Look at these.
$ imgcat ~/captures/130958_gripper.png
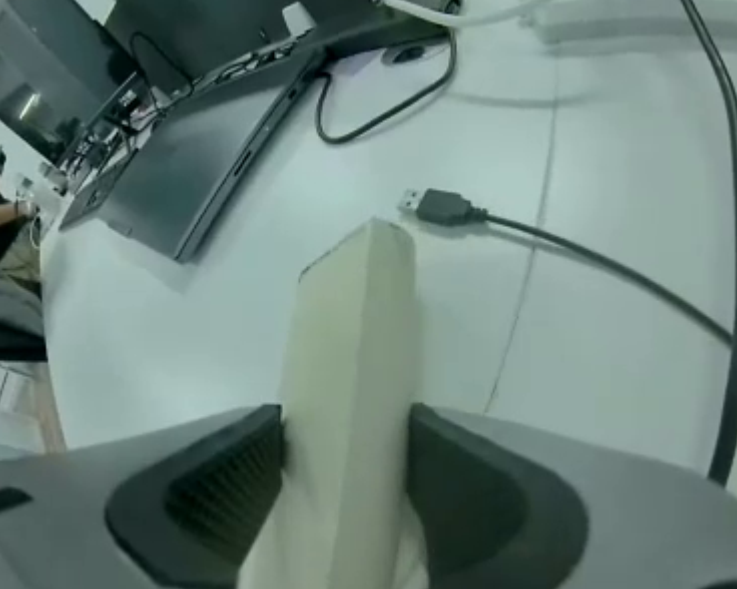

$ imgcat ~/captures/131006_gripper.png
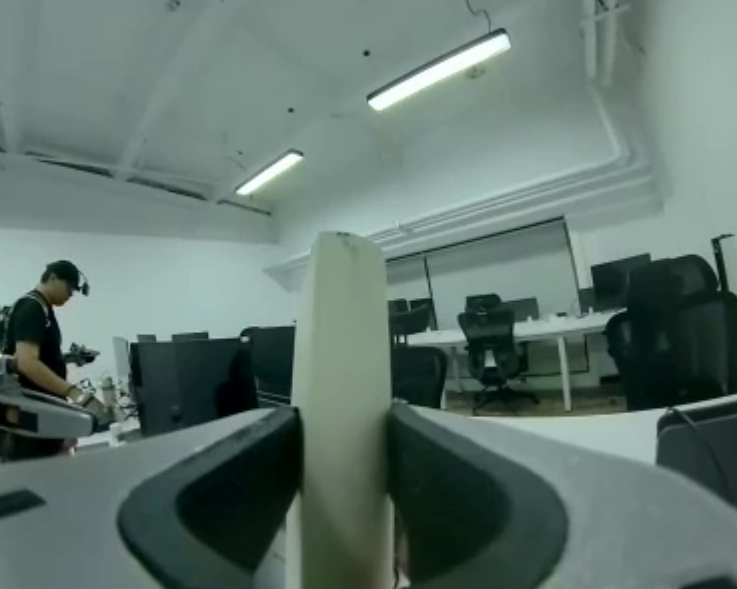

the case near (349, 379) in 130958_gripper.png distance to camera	105 mm
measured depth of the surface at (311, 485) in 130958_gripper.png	104 mm
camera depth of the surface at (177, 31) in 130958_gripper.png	368 mm
